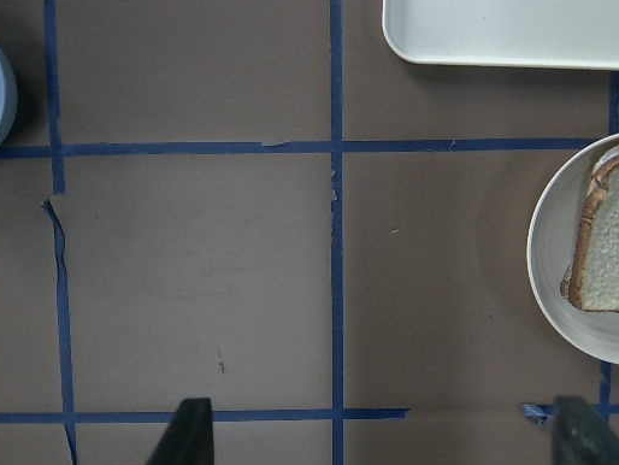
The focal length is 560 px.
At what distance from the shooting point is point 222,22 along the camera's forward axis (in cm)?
46.8

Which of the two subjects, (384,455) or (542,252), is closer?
(542,252)

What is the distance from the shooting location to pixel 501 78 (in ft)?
1.530

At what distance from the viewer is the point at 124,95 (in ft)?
1.569

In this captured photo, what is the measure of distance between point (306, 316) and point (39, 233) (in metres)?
0.243

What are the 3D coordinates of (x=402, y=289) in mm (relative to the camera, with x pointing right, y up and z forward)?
(82, -50, 490)

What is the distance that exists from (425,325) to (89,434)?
1.034 feet

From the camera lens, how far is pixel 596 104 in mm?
467

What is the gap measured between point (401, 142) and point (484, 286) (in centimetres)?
14.6

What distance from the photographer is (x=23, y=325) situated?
505 mm

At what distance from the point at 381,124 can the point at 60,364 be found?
0.351 metres

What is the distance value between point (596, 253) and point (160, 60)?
0.394 meters

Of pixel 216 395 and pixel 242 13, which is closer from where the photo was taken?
pixel 242 13

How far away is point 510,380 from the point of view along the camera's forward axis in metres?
0.496

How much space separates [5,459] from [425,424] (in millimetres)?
379

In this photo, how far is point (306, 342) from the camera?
0.499m

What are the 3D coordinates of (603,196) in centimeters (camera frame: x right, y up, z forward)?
(23.1, 2.8, 42.7)

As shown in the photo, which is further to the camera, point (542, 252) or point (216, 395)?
point (216, 395)

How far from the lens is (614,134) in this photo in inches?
17.37

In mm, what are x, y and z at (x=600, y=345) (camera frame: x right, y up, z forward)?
(251, -97, 474)

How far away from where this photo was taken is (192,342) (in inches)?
19.76
